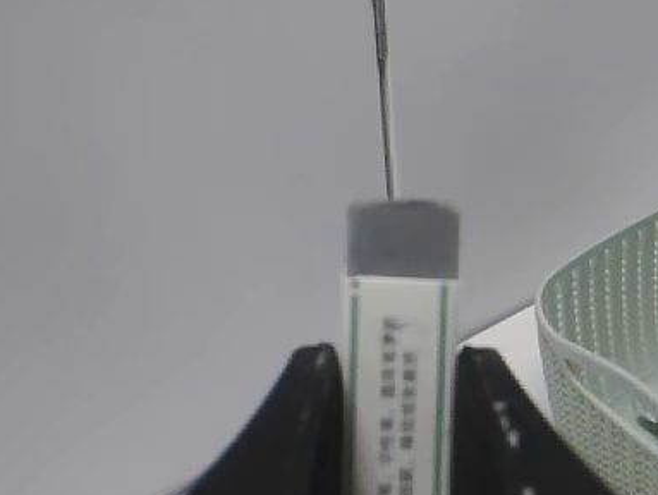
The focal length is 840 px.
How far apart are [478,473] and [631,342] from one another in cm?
32.5

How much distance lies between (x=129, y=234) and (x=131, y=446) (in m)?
0.09

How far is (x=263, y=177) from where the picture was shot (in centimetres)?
34.5

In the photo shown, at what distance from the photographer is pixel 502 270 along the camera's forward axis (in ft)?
1.47

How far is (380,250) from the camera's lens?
115mm

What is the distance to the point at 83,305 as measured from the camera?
1.075 feet

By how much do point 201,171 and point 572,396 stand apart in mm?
164

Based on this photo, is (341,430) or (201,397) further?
(201,397)

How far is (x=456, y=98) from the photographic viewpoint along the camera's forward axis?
15.03 inches

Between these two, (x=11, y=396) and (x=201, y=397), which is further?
(x=201, y=397)

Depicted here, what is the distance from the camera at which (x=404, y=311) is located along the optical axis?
0.372 feet

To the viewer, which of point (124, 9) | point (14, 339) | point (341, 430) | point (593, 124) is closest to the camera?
point (341, 430)

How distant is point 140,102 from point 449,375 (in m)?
0.22

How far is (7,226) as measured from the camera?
30.0 cm

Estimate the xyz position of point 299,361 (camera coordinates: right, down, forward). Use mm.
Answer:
(-4, 15, 114)

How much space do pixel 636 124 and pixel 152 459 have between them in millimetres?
304

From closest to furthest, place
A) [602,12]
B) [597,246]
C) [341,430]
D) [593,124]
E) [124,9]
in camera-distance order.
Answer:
1. [341,430]
2. [124,9]
3. [597,246]
4. [602,12]
5. [593,124]

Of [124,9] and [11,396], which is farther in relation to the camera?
[11,396]

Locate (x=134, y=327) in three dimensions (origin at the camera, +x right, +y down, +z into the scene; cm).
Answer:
(-7.6, 3.1, 34.2)

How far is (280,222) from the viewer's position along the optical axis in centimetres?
35.9

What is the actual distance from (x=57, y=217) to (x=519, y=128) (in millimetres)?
222

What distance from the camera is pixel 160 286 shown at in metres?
0.34

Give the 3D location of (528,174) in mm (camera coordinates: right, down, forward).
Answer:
(103, -38, 430)
